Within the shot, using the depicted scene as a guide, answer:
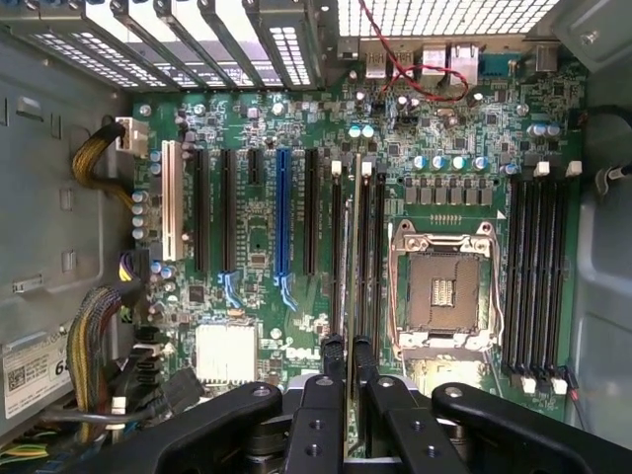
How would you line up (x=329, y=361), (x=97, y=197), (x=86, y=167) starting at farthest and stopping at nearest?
(x=97, y=197)
(x=86, y=167)
(x=329, y=361)

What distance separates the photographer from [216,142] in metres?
0.285

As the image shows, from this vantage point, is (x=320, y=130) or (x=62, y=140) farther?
(x=320, y=130)

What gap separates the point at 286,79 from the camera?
0.830 ft

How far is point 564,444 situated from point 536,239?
0.221 m

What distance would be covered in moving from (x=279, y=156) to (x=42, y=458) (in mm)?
247

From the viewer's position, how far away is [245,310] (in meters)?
0.293

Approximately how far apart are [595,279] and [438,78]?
0.166 metres

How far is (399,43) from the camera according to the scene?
0.241m

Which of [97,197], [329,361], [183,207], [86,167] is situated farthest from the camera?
[183,207]

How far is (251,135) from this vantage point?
0.929 feet

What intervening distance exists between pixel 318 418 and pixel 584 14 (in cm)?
22.5

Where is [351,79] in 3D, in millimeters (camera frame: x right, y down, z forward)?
(25, -111, 266)

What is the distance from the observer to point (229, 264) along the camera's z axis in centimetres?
28.0

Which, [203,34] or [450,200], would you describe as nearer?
[203,34]

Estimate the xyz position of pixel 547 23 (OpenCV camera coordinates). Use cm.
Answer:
(12.9, -12.1, 21.3)

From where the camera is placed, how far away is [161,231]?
0.293 meters

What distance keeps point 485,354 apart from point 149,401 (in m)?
0.248

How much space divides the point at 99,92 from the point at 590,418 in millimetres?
392

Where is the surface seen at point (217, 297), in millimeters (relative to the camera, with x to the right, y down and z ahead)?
(-74, 42, 293)

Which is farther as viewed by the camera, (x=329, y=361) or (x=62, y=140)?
(x=62, y=140)

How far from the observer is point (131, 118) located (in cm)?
26.5

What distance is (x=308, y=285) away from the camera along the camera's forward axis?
28.7 centimetres
